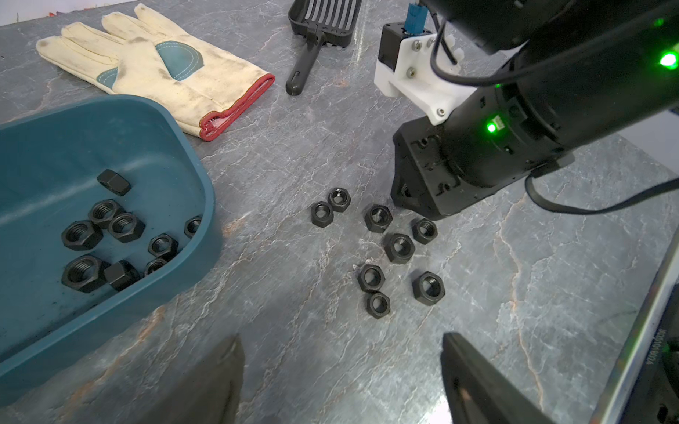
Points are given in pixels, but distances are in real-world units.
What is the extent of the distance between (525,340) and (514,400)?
20.4 centimetres

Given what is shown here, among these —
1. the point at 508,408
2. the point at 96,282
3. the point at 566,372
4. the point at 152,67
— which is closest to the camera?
the point at 508,408

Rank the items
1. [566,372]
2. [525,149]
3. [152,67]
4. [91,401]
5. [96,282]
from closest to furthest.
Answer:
[525,149] < [91,401] < [96,282] < [566,372] < [152,67]

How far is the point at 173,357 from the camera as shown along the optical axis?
0.183 metres

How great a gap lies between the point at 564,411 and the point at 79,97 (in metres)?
0.552

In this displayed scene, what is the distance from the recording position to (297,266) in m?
0.223

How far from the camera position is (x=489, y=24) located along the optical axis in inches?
3.63

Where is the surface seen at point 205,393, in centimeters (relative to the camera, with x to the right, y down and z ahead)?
(-3.7, 4.7, 7.0)

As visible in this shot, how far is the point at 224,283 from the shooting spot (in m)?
0.210

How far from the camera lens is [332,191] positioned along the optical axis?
9.79 inches

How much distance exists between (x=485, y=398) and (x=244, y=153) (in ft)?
0.889

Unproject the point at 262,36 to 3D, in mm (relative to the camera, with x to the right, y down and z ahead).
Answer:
(-117, -252, 371)

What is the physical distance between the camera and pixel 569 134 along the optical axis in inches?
4.11

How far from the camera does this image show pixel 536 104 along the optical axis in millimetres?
104

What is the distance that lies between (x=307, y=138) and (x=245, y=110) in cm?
8.5

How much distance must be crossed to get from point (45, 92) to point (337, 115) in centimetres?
33.2

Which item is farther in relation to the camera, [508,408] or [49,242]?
[49,242]

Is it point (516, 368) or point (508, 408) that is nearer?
point (508, 408)

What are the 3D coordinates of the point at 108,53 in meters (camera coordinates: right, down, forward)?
(-0.281, -0.181, 0.295)

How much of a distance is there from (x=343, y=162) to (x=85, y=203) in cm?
24.6

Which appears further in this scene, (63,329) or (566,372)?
(566,372)

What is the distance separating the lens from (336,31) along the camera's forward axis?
36.1cm

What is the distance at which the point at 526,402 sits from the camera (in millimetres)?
64
